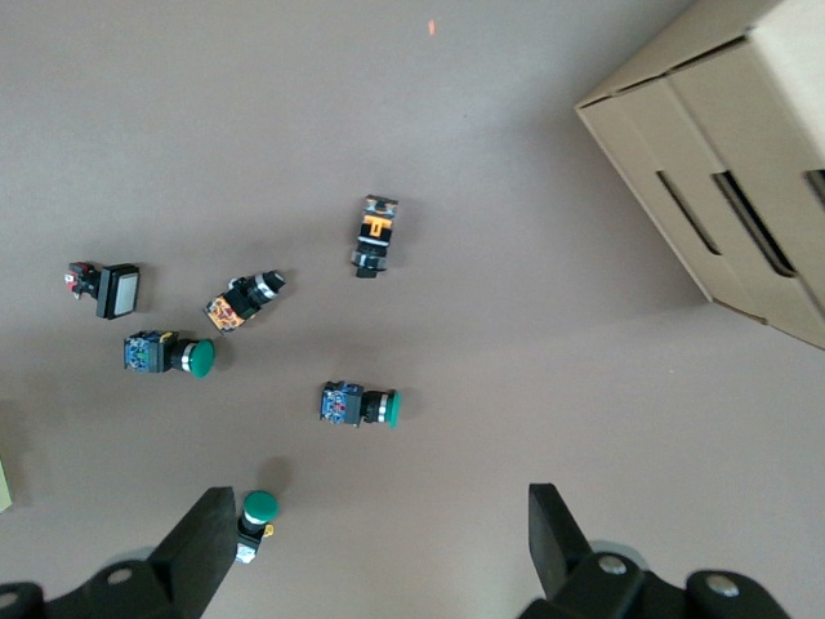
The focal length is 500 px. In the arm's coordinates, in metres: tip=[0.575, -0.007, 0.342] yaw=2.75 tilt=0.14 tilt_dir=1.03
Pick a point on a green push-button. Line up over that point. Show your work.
Green push-button: pixel (257, 515)
Going straight down, the gripper lands at: (408, 284)
Error right in the image ~ -0.164 m
Error up in the image ~ -0.244 m
Image right, in the arm's axes = (cos(yaw), sin(yaw)) = (cos(2.75), sin(2.75)) = (-0.924, 0.382)
Image up, in the arm's axes = (-sin(yaw), cos(yaw)) = (-0.382, -0.924)
Move = error right * image right + error up * image up = -0.164 * (-0.924, 0.382) + (-0.244) * (-0.382, -0.924) = (0.245, 0.163) m
New position = tip + move = (0.575, -0.007) + (0.245, 0.163) = (0.820, 0.156) m
Distance to move = sqrt(0.245**2 + 0.163**2) = 0.294 m
Lined up before the move (within 0.02 m)? 0.294 >= 0.02, so no
